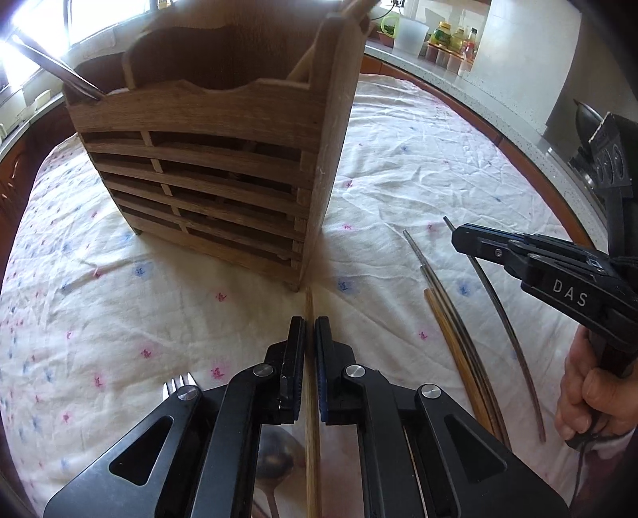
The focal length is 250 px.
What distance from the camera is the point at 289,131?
64 millimetres

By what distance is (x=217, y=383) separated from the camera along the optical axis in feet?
0.371

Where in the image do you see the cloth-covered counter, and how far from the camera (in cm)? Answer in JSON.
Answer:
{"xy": [119, 287], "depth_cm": 13.3}

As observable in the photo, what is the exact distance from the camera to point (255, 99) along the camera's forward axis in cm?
5.7

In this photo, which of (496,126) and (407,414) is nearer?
(407,414)

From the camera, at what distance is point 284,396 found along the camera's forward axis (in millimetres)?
70

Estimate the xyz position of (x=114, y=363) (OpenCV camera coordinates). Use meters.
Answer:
(-0.118, 0.062, 0.106)

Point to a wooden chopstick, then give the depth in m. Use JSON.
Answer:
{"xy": [312, 418], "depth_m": 0.106}

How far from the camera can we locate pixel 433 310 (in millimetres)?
147

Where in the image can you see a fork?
(177,385)

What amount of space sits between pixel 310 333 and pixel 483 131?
573mm

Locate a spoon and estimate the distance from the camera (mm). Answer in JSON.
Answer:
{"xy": [273, 450], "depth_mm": 96}

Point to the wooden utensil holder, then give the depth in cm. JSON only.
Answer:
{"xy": [215, 159], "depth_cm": 8.0}

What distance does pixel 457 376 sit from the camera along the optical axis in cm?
12.4

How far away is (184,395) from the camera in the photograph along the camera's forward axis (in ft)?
0.207

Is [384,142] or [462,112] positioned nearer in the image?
[384,142]

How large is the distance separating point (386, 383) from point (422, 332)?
0.083 m

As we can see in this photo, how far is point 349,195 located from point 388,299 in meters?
0.093

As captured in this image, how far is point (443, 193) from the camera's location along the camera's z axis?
21.7 centimetres

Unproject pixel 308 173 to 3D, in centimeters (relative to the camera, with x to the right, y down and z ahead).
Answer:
(0.0, -2.8, 7.6)

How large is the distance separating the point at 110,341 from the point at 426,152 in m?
0.361

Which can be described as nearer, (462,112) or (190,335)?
(190,335)
